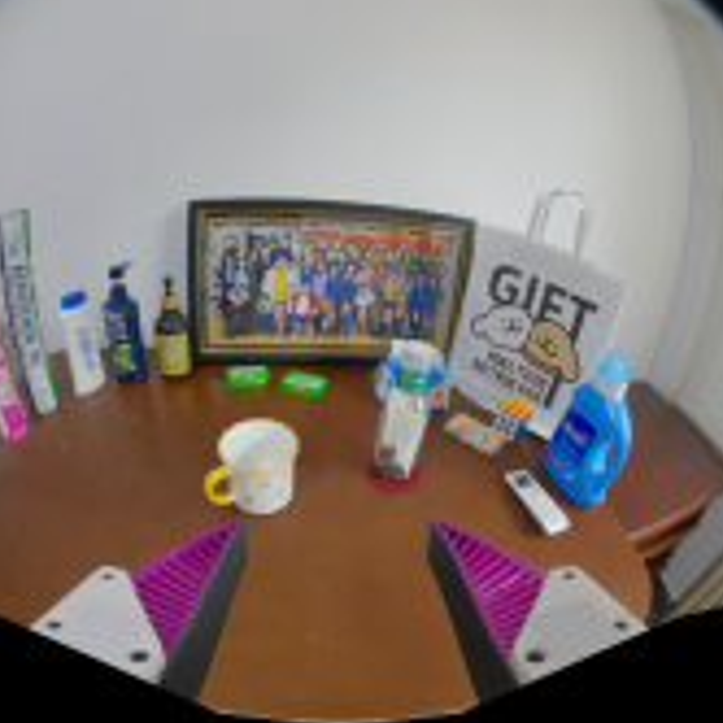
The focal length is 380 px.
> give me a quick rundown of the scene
A brown wooden table holds a white and yellow mug, a clear bottle on a red coaster, a white remote and two small green packs. Along the back are several bottles, a framed group photo and a white gift bag, with a blue jug on the right. Two purple and black gripper fingers reach in from the bottom.
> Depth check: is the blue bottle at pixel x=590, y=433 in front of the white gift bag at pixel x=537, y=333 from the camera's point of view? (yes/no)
yes
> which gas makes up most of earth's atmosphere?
nitrogen
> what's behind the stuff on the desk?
A plain, pale wall is behind it.
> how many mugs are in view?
There is one mug.
